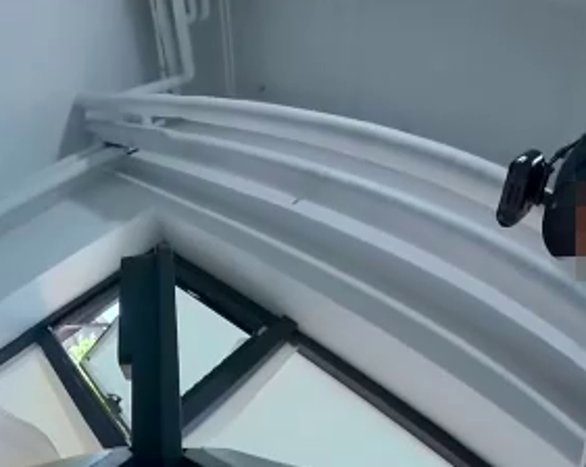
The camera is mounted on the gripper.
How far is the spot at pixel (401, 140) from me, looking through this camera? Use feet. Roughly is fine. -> about 3 ft
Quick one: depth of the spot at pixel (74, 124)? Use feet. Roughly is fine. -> about 7 ft
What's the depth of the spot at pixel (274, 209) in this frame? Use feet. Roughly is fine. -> about 5 ft
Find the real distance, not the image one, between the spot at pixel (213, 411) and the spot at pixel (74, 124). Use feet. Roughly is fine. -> about 7 ft
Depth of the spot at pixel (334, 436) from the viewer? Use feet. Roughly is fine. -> about 4 ft
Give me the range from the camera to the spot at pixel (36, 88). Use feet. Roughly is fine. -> about 5 ft
